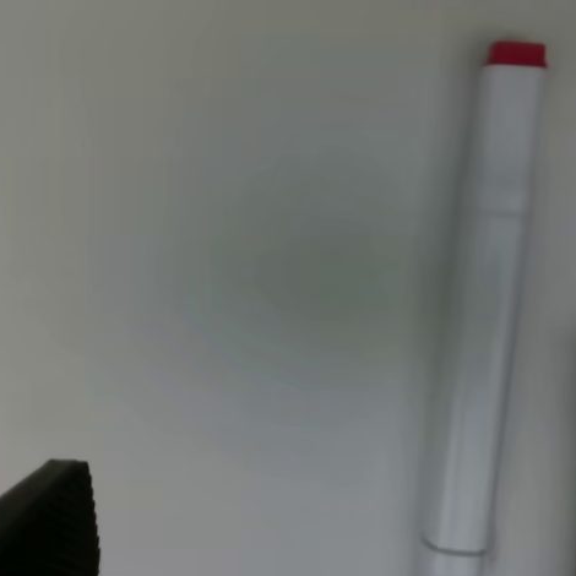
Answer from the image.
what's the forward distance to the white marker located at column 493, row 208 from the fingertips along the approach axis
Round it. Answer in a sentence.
Along the gripper's pointing direction, the white marker located at column 493, row 208 lies ahead of the fingertips by 5 cm.
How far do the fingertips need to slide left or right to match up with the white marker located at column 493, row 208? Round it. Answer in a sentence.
Centering the tool tip on the white marker located at column 493, row 208 calls for a sideways translation of 3 cm right.
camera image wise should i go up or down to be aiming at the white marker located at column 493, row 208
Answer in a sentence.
To aim directly at the white marker located at column 493, row 208, the end effector must shift, in its own camera frame, up.
